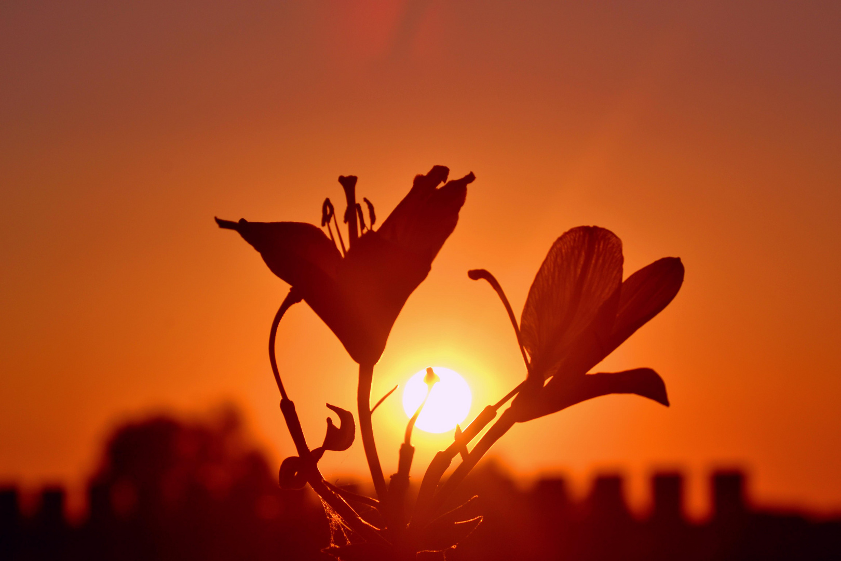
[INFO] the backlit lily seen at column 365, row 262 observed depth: 270 millimeters
